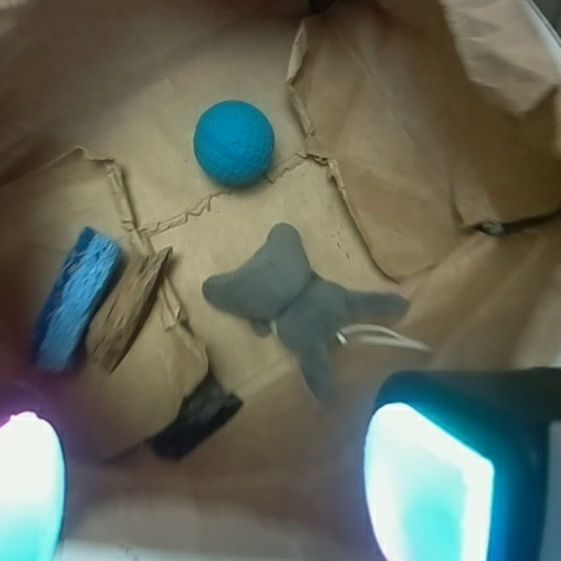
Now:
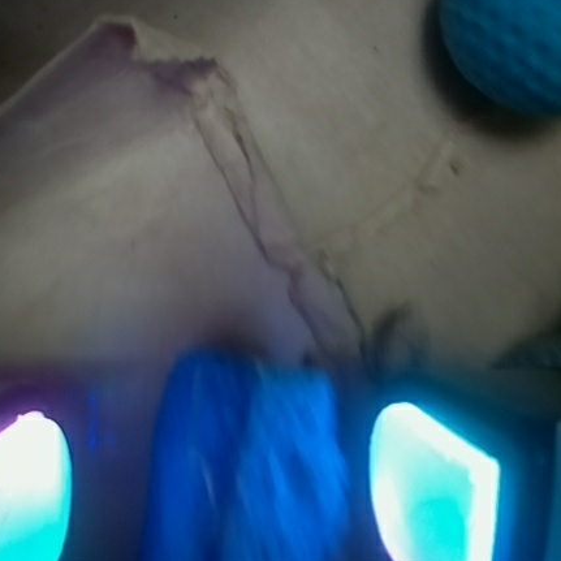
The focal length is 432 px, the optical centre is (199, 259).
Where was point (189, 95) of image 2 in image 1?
[105, 169]
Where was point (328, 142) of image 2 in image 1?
[158, 191]
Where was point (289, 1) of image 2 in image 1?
[155, 139]
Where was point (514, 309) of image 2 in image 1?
[221, 267]
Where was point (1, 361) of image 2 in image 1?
[28, 245]
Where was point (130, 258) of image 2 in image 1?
[78, 218]
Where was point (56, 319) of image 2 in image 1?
[49, 234]
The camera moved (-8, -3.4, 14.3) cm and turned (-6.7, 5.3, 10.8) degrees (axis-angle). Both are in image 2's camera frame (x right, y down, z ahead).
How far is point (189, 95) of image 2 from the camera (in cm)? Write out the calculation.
In image 1: (105, 169)
Lens distortion: small
Corrected for the turn = (105, 169) rotated by (6.7, -5.3, -10.8) degrees = (38, 136)
Disparity in x = 38 - 189 = -151 px
Pixels from centre = 38 - 199 = -161 px
Depth = (focal length × move right - pixels from centre × move ahead) / disparity = (432 × (-8) - (-161) × 14.3) / (-151) = (-3456 - (-2302.3)) / (-151) = -1153.7 / (-151) = 7.6 cm
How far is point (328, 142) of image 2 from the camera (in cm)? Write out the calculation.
In image 1: (158, 191)
Lens distortion: small
Corrected for the turn = (158, 191) rotated by (6.7, -5.3, -10.8) degrees = (98, 150)
Disparity in x = 98 - 328 = -230 px
Pixels from centre = 98 - 199 = -101 px
Depth = (focal length × move right - pixels from centre × move ahead) / disparity = (432 × (-8) - (-101) × 14.3) / (-230) = (-3456 - (-1444.3)) / (-230) = -2011.7 / (-230) = 8.7 cm
